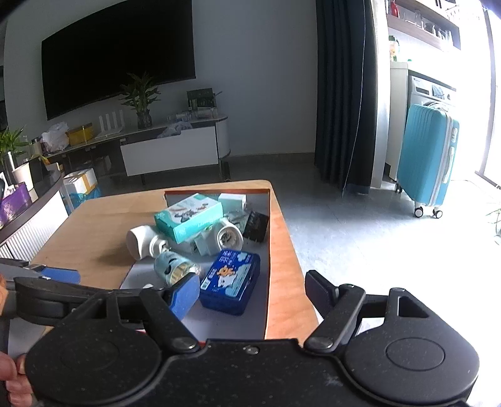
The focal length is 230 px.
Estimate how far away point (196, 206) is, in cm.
37.7
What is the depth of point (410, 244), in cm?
90.3
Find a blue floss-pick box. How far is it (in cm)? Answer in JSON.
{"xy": [227, 287], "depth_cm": 26.4}
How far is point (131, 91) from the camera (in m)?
1.18
